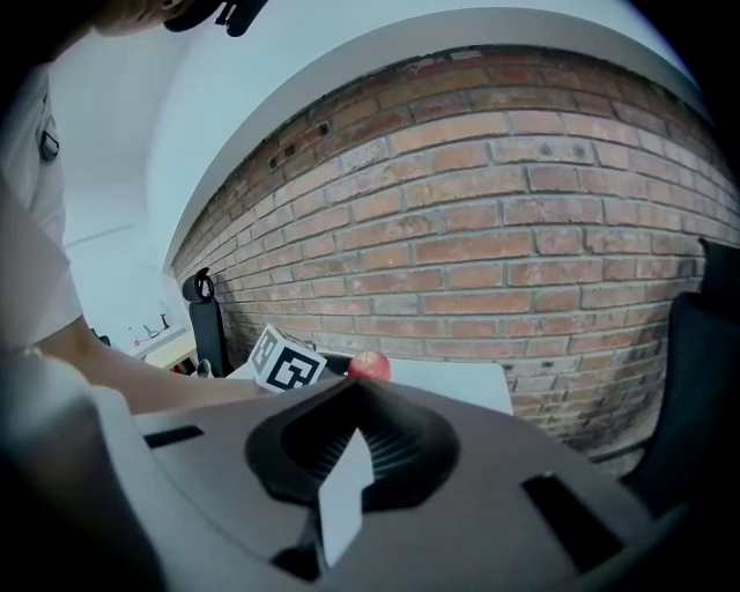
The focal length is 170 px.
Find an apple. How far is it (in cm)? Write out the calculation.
Location: (368, 365)
Endpoints: (348, 365), (390, 365)
Size in the image = 390 - 348 = 42 px
Real size ≈ 7.5 cm
Depth = focal length · real size / size in the image = 170 · 7.5 / 42 = 30.4 cm
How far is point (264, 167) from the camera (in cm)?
41.9
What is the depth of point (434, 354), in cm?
41.2
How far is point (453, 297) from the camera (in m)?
0.348
